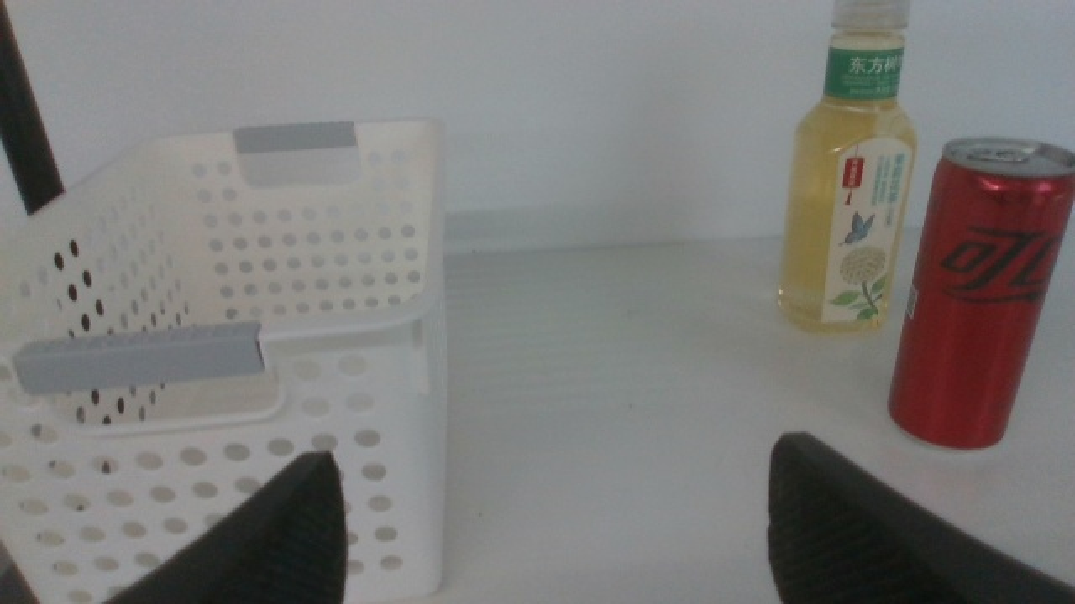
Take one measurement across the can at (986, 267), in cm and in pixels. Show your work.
Actual size ≈ 14.8 cm
Endpoints: (949, 446), (1014, 139)
Apparent size = sqrt((1014 - 949)^2 + (446 - 139)^2) = 314 px
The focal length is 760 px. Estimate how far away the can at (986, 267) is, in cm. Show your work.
Distance from the camera = focal length * actual size / apparent size = 760 * 14.8 / 314 = 35.8 cm
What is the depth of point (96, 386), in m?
0.24
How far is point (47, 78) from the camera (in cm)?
55.1
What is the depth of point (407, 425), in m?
0.27
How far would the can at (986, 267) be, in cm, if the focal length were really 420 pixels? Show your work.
Distance from the camera = focal length * actual size / apparent size = 420 * 14.8 / 314 = 19.8 cm
